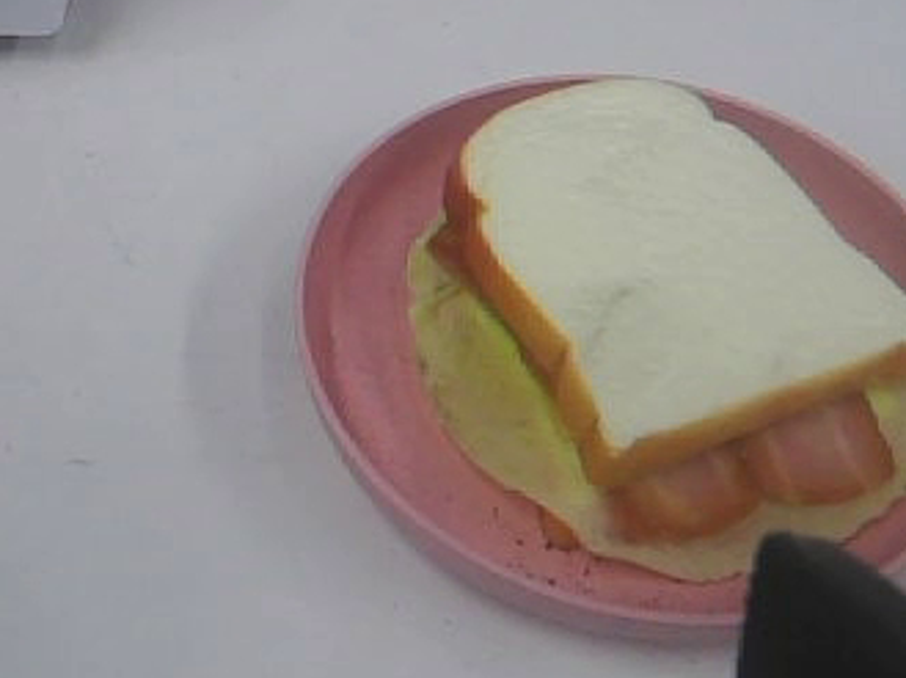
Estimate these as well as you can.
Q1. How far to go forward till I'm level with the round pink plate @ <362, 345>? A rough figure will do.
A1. About 30 cm.

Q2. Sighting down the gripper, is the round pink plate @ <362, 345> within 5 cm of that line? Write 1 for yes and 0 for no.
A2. 0

